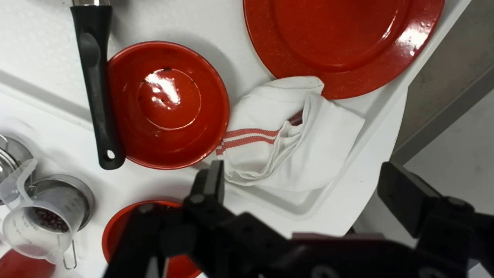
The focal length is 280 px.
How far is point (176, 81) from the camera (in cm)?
39.2
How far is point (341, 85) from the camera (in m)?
0.397
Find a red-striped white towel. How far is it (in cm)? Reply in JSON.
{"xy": [299, 139], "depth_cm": 36.7}
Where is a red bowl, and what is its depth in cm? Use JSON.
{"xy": [168, 106], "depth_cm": 40.4}
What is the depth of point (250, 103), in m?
0.379
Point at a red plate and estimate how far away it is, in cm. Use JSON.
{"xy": [343, 44], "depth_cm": 38.9}
